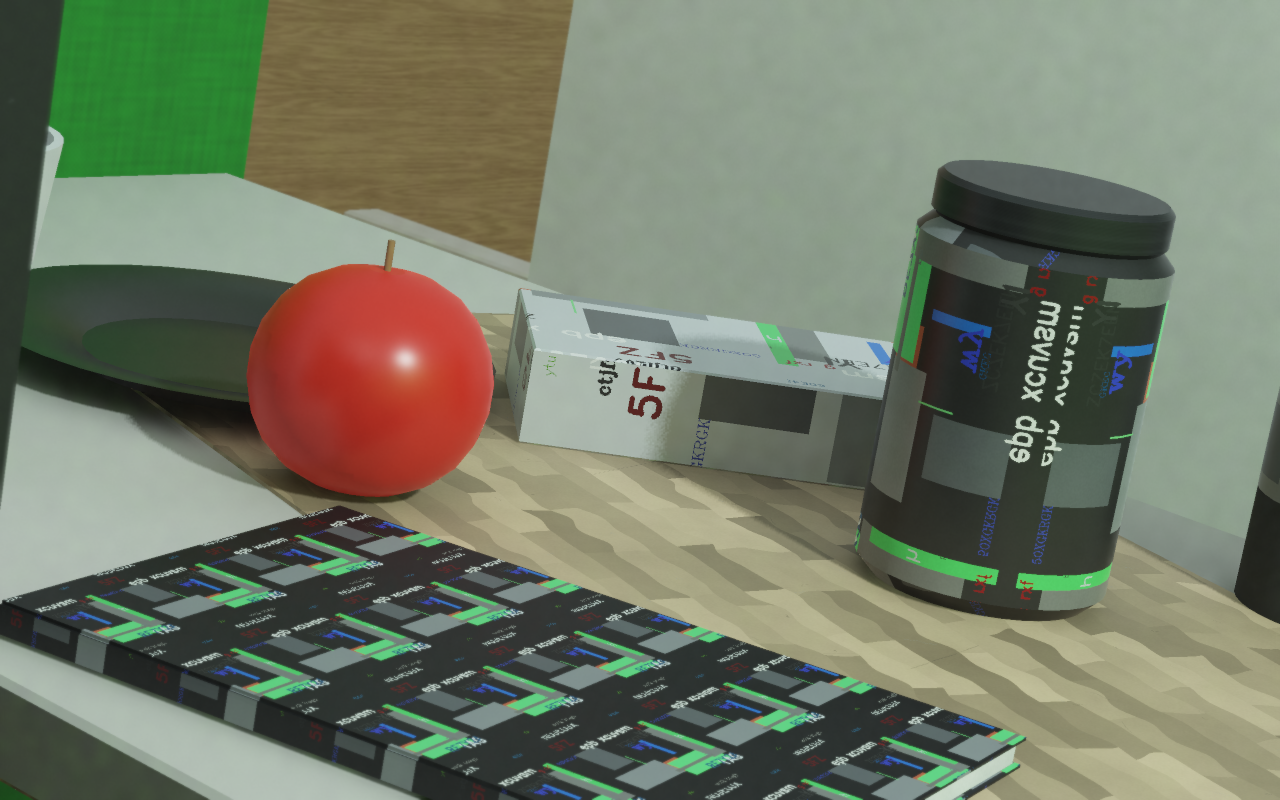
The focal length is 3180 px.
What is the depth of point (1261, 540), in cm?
110.8
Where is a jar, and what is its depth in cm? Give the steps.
Location: (1016, 390)
Opposite edges: (972, 613), (1061, 171)
Size in the image = sqrt((1061 - 972)**2 + (613 - 171)**2) = 451 px
Real size ~ 15.2 cm
Depth = focal length * real size / size in the image = 3180 * 15.2 / 451 = 107.2 cm
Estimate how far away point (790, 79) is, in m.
1.66
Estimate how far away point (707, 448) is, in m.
1.17
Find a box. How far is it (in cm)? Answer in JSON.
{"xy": [694, 389], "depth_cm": 116.1}
